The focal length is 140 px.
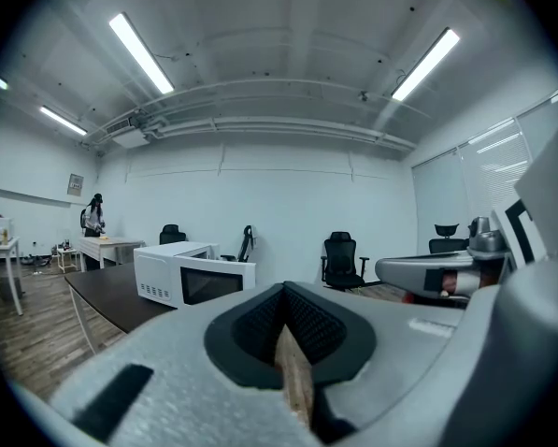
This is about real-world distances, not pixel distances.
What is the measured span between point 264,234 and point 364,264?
5.274ft

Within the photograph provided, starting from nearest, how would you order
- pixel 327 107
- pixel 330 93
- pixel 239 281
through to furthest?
pixel 239 281 < pixel 330 93 < pixel 327 107

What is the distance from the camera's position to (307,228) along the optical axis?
7.852 feet

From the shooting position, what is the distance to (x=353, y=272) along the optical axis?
6.765ft

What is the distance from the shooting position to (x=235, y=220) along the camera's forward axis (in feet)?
7.80

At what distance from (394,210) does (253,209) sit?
2.83m

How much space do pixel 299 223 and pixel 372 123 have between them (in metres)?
2.30

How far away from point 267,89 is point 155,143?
2.82m

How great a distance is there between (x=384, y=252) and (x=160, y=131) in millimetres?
4843

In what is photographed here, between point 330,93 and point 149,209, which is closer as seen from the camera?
point 330,93

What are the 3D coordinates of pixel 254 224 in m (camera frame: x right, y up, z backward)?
(-0.413, -0.025, -2.382)

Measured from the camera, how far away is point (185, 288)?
19.59 inches

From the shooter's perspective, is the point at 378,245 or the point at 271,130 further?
the point at 378,245

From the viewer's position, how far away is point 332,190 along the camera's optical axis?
2419mm

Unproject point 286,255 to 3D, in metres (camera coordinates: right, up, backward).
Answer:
(0.128, -0.551, -2.377)

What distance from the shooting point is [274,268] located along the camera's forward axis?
236.8 cm

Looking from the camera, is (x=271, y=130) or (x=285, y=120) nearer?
(x=285, y=120)

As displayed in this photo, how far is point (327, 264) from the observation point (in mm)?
2183

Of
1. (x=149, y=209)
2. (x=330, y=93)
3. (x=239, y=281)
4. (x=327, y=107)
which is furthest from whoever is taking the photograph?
(x=149, y=209)

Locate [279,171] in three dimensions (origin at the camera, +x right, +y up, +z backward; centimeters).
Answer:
(1.8, 92.6, -241.3)

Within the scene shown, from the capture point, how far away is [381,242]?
2.41 meters

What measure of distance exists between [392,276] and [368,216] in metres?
2.81

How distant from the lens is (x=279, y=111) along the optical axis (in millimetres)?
2193
